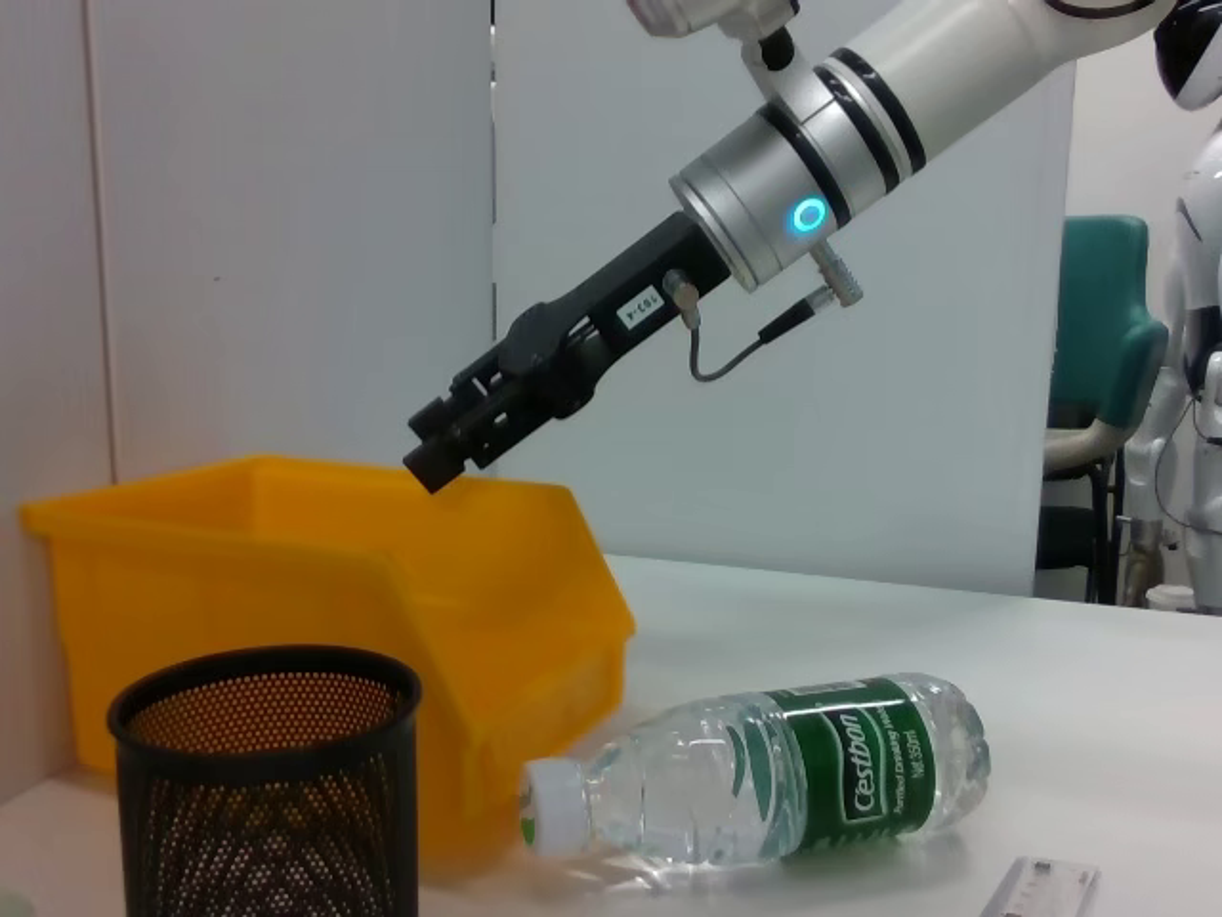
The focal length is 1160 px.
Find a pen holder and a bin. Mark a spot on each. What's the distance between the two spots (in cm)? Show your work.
Pen holder: pixel (270, 801), depth ≈ 28.6 cm
Bin: pixel (382, 591), depth ≈ 39.9 cm
Difference across the image ≈ 3.9 cm
Depth difference = 39.9 − 28.6 = 11.3 cm
Distance = √(difference across the image² + depth difference²) = √(3.9² + 11.3²) = 12.0 cm
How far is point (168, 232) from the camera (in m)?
0.538
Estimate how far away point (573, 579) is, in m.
0.513
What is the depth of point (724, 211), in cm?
45.7
